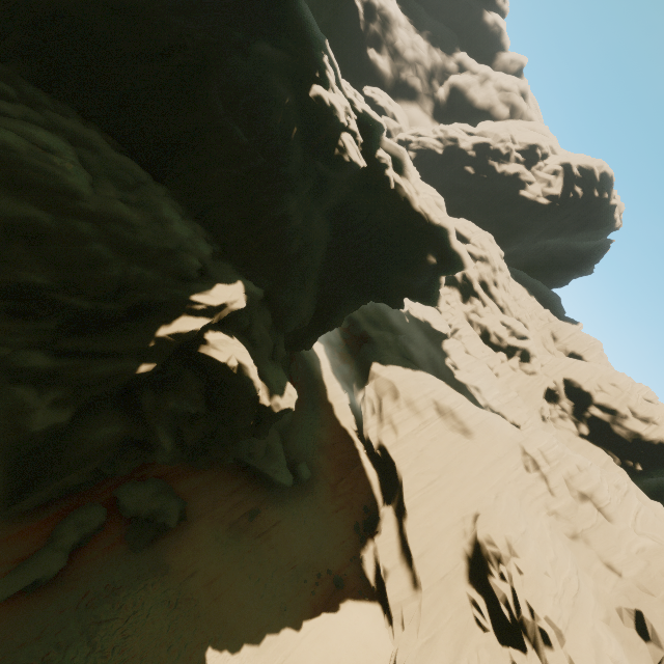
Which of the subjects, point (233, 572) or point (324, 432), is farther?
point (324, 432)

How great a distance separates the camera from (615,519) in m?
25.1

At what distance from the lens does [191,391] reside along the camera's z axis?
12.9 m

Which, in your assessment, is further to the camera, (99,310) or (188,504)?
(188,504)

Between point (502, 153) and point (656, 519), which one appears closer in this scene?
point (656, 519)

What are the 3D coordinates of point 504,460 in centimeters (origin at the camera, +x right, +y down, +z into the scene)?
(1450, 1076, 2788)

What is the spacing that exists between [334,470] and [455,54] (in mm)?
93407

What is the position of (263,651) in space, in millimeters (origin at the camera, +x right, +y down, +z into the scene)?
(-3569, 16501, 17172)

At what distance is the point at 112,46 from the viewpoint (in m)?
12.5

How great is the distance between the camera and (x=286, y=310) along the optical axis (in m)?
18.8

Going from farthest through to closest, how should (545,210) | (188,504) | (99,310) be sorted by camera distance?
(545,210)
(188,504)
(99,310)

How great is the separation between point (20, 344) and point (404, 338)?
40.3 metres

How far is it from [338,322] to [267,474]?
11.5m

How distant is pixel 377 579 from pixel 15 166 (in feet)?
95.4

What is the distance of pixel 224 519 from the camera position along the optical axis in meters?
19.6

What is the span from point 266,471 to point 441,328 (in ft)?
85.8

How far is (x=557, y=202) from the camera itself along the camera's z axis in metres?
59.3

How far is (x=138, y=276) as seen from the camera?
1106 cm

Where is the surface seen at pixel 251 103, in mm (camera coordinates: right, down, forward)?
(-3294, -9372, 13602)

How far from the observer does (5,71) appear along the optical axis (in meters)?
11.2

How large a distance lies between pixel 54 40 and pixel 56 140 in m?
4.30

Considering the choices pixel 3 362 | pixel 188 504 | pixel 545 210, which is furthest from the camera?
pixel 545 210

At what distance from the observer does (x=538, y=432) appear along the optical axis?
3120 cm
